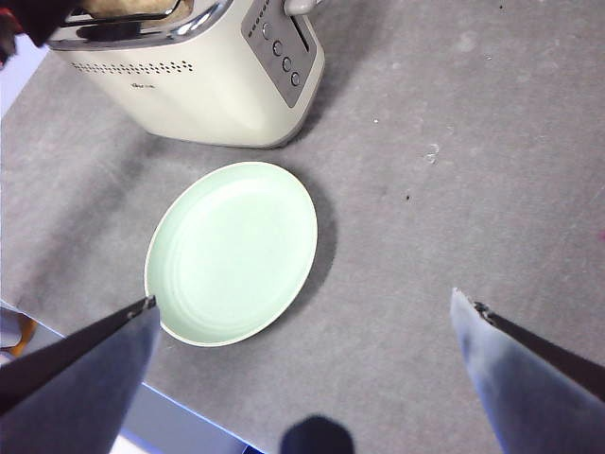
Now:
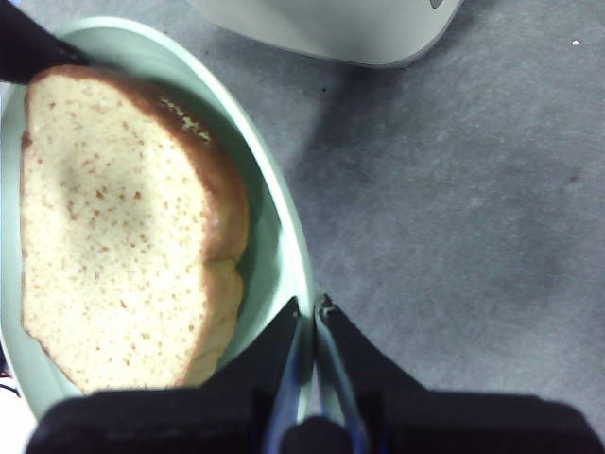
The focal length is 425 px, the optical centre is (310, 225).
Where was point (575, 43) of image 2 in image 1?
[375, 121]
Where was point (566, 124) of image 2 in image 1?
[377, 164]
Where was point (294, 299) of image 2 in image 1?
moved
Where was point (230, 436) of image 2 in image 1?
on the gripper
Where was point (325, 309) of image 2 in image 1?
on the gripper
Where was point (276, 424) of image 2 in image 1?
on the gripper
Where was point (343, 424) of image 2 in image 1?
on the gripper
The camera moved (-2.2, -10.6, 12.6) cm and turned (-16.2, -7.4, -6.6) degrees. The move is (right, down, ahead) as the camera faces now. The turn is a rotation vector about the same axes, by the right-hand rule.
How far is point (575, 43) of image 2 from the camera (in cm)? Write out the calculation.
In image 1: (375, 121)
Lens distortion: small
Corrected for the turn = (375, 121) rotated by (16.2, 7.4, 6.6) degrees = (466, -12)
Parallax in x = 466 - 575 = -109 px
Pixels from centre = 466 - 310 = 156 px
Depth = (focal length * move right - pixels from centre * move ahead) / parallax = (425 * (-2.2) - 156 * 12.6) / (-109) = (-935 - 1965.6) / (-109) = -2900.6 / (-109) = 26.6 cm
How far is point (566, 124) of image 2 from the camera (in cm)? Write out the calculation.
In image 1: (377, 164)
Lens distortion: small
Corrected for the turn = (377, 164) rotated by (16.2, 7.4, 6.6) degrees = (458, 41)
Parallax in x = 458 - 566 = -108 px
Pixels from centre = 458 - 310 = 148 px
Depth = (focal length * move right - pixels from centre * move ahead) / parallax = (425 * (-2.2) - 148 * 12.6) / (-108) = (-935 - 1864.8) / (-108) = -2799.8 / (-108) = 25.9 cm
